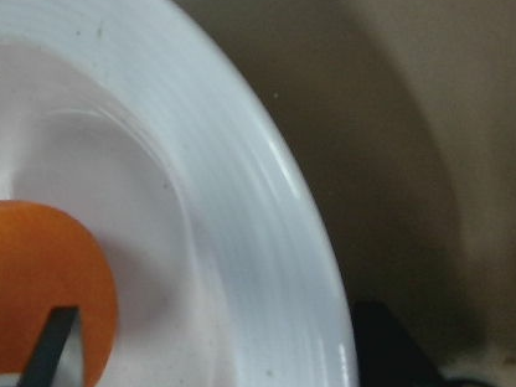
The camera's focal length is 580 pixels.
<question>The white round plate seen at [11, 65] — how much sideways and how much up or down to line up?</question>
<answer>Slide 6.2 cm left and 7.2 cm up.</answer>
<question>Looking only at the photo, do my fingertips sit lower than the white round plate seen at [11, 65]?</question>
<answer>Yes.</answer>
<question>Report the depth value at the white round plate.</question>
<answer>Around 18.1 cm.</answer>
